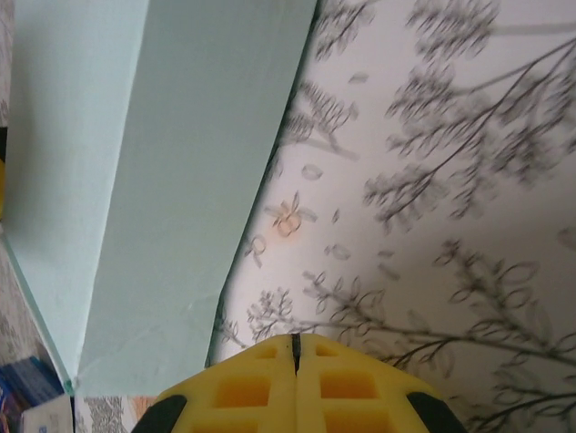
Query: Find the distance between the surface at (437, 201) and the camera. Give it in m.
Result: Approximately 0.078 meters.
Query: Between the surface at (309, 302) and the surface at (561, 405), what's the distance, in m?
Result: 0.059 meters or so.
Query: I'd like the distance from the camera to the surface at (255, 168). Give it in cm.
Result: 10.7 centimeters.
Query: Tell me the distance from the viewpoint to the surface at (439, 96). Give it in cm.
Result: It's 7.7 centimeters away.
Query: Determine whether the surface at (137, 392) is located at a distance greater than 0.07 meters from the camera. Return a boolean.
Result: true
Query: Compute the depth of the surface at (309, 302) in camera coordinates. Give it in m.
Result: 0.103 meters or so.
